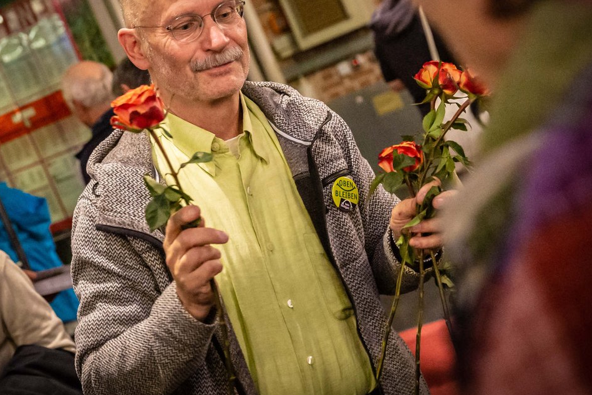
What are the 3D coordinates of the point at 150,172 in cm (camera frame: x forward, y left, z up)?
(166, 35, 6)

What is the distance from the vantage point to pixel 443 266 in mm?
1568

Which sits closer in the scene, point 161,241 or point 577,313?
point 577,313

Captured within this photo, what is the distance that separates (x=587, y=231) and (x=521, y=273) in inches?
2.2

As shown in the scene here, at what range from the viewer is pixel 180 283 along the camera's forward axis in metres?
1.39

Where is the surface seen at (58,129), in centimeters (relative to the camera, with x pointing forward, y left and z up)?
(549, 188, 54)

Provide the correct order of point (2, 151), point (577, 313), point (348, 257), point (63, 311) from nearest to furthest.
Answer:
1. point (577, 313)
2. point (348, 257)
3. point (63, 311)
4. point (2, 151)

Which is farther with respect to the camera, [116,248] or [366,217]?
[366,217]

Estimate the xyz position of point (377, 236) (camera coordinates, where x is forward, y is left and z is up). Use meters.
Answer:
(1.90, -0.22, -0.10)

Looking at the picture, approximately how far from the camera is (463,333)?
1.98ft

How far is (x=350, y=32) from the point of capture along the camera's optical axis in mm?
5475

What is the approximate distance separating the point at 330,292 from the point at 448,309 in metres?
0.37

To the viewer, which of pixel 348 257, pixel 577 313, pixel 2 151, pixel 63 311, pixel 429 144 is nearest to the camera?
pixel 577 313

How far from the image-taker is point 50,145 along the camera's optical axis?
5.52 metres

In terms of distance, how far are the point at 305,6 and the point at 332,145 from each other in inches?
154

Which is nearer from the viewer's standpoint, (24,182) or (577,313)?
(577,313)

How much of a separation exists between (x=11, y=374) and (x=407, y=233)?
1680 mm

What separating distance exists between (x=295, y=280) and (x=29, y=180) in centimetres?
445

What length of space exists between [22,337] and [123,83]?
1212mm

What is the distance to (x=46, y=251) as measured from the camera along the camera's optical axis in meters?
5.13

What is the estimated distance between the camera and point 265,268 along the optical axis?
167 centimetres

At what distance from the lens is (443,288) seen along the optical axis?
1579mm

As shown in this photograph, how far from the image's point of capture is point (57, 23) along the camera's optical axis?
5332 mm
